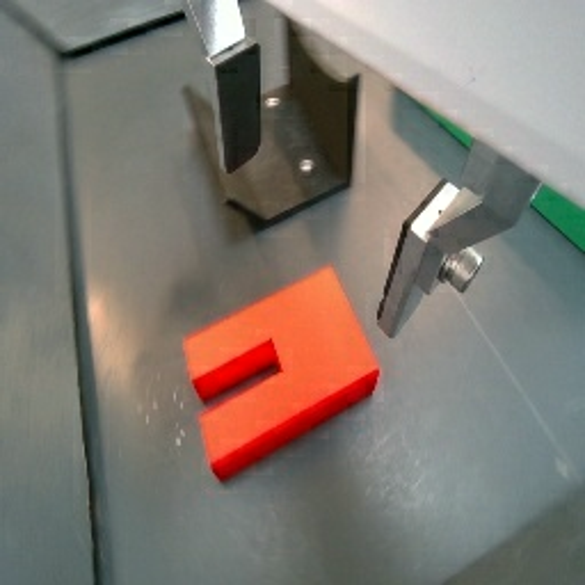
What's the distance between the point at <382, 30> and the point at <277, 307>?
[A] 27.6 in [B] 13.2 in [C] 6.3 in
C

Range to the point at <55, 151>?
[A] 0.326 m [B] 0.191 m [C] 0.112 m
A

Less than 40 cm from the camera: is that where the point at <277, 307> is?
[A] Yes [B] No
A

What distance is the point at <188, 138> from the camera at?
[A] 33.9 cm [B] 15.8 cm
A

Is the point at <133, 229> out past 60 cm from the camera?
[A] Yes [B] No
B

